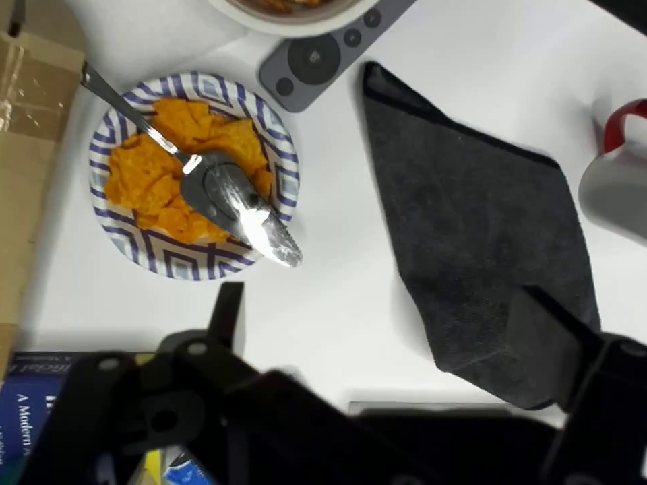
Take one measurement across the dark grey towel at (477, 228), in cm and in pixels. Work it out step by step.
Physical span ~ 14.7 cm
Endpoints: (393, 251), (573, 203)
Span in the image = sqrt((573 - 393)**2 + (251 - 203)**2) = 186 px
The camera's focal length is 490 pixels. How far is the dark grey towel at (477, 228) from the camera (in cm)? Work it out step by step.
Distance from the camera = focal length * physical span / span in the image = 490 * 14.7 / 186 = 38.7 cm
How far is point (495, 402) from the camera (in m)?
0.465
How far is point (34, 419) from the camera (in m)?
0.388
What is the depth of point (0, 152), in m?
0.312
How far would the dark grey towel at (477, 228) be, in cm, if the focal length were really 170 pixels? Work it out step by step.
Distance from the camera = focal length * physical span / span in the image = 170 * 14.7 / 186 = 13.4 cm
